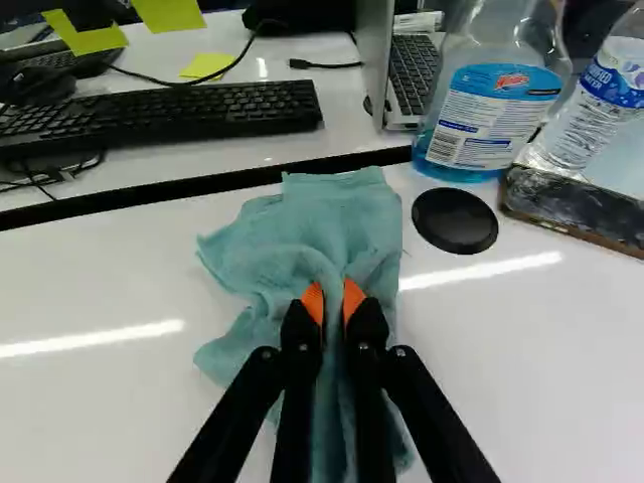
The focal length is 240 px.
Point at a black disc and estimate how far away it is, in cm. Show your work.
Pixel: (455, 220)
Endpoints: (412, 206), (497, 235)
Apparent size = sqrt((497 - 412)^2 + (235 - 206)^2) = 90 px
Actual size ≈ 9.2 cm
Depth = focal length * actual size / apparent size = 240 * 9.2 / 90 = 24.5 cm
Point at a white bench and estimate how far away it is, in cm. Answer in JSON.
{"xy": [112, 404], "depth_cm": 17.3}
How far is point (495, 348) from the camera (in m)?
0.194
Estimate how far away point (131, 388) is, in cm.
17.8
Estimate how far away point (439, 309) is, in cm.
21.1
